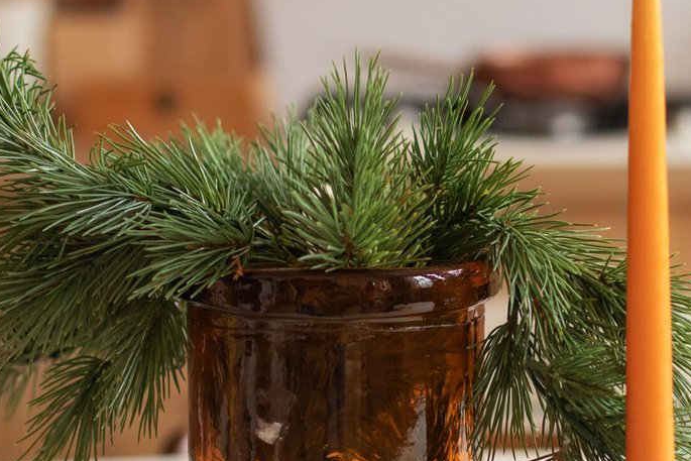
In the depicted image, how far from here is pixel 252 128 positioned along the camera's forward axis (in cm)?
227

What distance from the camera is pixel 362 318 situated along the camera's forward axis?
558 millimetres

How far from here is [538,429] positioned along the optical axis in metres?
0.63

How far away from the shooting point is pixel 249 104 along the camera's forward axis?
230 cm

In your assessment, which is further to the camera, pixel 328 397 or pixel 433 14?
pixel 433 14

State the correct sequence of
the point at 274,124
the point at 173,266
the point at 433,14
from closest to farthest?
1. the point at 173,266
2. the point at 274,124
3. the point at 433,14

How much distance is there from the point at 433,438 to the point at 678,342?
108mm

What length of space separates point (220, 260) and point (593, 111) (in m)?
1.74

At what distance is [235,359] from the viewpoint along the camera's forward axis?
0.58m

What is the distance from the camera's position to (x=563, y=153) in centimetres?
207

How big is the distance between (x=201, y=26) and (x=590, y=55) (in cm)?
61

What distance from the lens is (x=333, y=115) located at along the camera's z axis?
584 mm

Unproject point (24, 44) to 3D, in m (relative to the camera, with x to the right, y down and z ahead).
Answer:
(-0.48, -0.28, 2.44)

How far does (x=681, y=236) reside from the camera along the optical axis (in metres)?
2.01

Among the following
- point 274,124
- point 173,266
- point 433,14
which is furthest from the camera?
point 433,14

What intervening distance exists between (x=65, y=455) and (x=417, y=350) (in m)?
0.17

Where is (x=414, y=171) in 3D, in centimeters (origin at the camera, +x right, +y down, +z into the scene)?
(3, -2, 60)

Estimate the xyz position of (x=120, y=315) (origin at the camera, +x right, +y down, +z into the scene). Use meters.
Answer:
(-0.09, 0.03, 0.62)

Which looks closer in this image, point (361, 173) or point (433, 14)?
point (361, 173)

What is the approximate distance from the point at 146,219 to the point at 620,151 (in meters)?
1.58

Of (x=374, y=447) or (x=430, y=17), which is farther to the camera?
(x=430, y=17)

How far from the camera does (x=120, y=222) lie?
0.57 m
